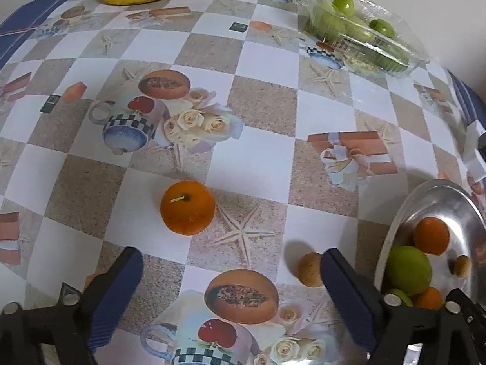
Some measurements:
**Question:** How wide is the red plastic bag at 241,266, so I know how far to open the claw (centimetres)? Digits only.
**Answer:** not found

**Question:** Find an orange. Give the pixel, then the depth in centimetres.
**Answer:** 188,207, 14.8 cm

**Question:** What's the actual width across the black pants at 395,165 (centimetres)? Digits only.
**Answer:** not found

